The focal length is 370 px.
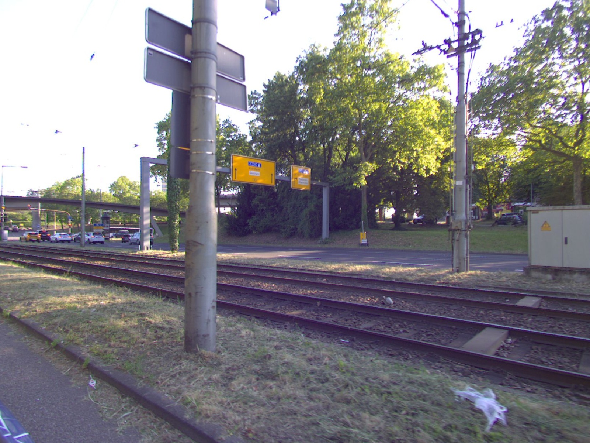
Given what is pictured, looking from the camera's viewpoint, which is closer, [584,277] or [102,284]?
[584,277]

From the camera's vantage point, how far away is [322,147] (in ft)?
159

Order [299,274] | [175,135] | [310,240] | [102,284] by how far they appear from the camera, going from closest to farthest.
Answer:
1. [175,135]
2. [102,284]
3. [299,274]
4. [310,240]

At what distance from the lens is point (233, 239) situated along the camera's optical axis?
4665cm

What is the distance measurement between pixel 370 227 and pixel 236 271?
87.0 ft

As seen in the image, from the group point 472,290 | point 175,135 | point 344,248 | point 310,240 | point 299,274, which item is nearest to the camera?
point 175,135

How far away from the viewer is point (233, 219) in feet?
151

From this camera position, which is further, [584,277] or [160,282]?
[160,282]

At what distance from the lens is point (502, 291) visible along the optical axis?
29.0 feet

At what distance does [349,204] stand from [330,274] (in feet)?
87.1

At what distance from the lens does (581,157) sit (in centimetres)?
2574

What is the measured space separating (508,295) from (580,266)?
2232mm

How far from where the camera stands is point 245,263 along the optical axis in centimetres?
1543

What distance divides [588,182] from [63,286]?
38214 mm

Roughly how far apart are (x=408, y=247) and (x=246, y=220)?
22.8 meters

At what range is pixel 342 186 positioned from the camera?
127 feet

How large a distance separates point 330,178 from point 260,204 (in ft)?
31.6

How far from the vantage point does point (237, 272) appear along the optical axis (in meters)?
13.6

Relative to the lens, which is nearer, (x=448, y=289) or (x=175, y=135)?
(x=175, y=135)

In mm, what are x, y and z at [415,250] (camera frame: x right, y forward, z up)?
(9030, 27915, -2103)

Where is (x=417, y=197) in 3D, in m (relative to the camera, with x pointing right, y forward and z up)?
(13.49, 40.95, 2.53)

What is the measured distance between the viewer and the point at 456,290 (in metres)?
8.88

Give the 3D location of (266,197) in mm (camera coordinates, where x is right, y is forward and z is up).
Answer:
(-3453, 44098, 2787)
